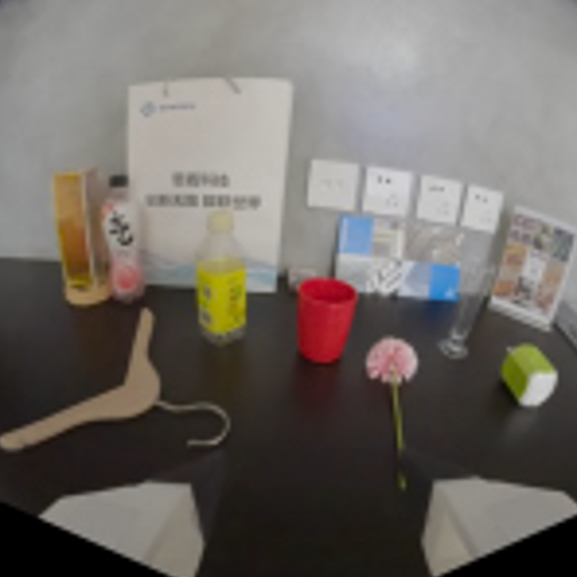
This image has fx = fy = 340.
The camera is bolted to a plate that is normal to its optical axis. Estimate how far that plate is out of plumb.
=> 26°.
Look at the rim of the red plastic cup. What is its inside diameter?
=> 2.5 in.
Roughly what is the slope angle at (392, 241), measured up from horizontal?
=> 77°.
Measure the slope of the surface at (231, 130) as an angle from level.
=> 85°.
